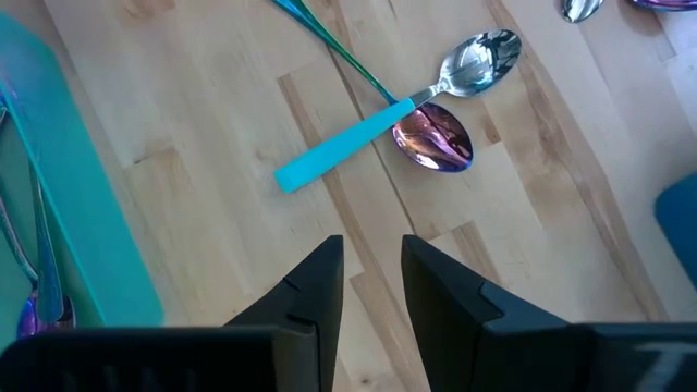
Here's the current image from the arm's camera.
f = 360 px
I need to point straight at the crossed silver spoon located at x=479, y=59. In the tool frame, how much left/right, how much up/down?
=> right 8 cm, up 6 cm
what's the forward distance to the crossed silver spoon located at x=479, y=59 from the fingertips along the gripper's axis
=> 18 cm
